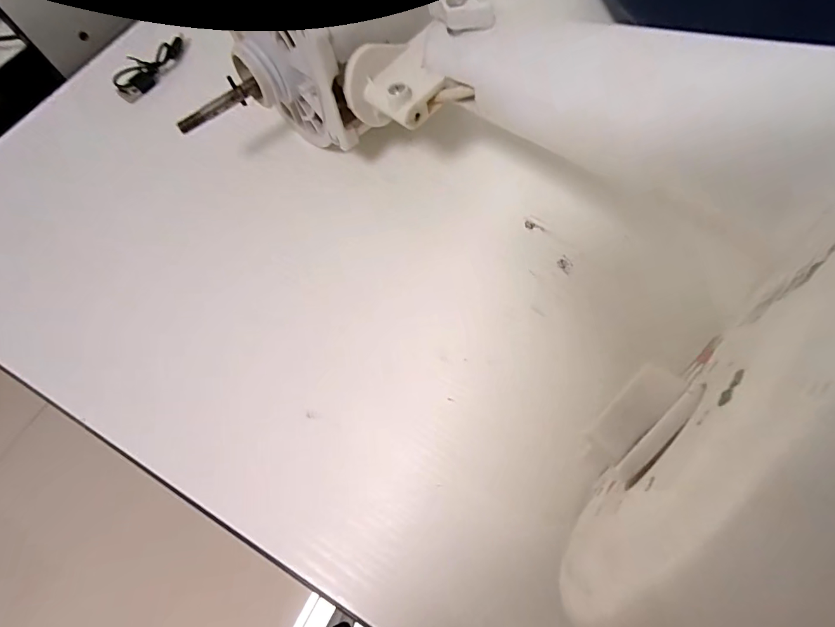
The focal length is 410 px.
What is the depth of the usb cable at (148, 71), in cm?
32.5
